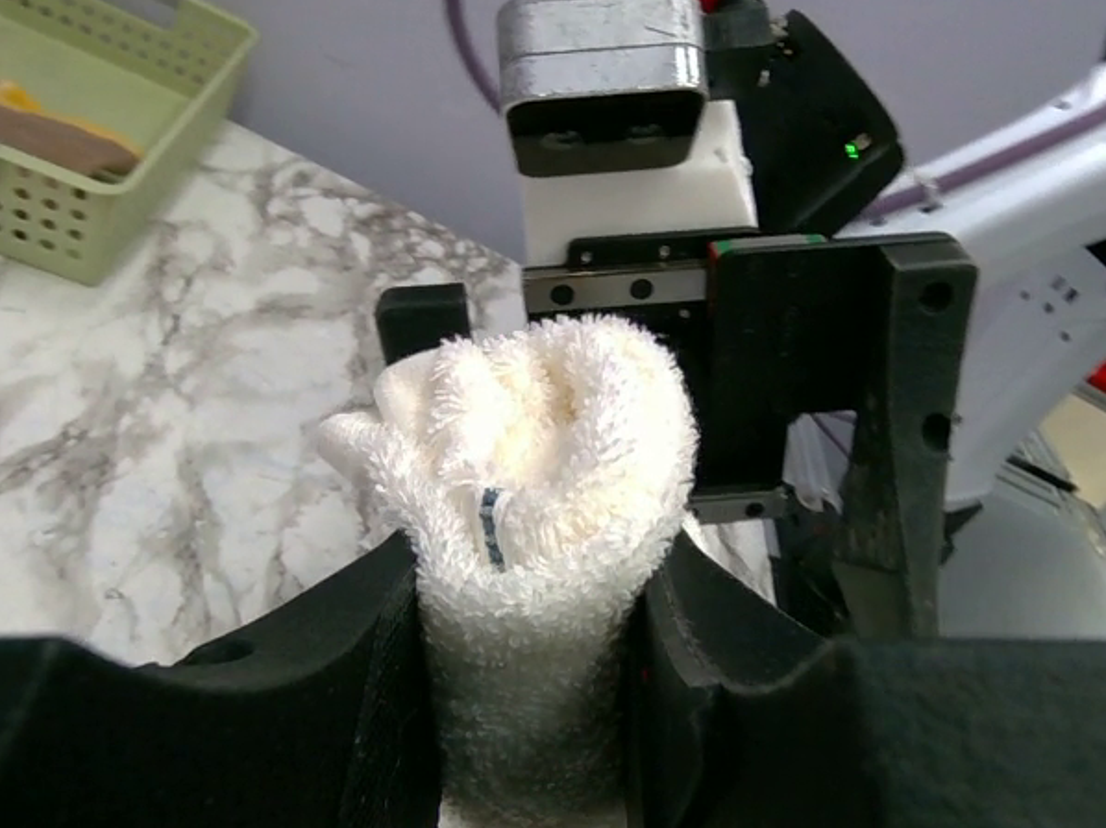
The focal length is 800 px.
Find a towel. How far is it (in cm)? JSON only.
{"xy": [516, 455], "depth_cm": 11.9}
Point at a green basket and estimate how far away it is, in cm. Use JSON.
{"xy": [113, 47], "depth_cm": 65.6}
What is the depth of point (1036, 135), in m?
0.337
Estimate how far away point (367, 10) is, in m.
0.679
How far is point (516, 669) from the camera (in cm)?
10.6
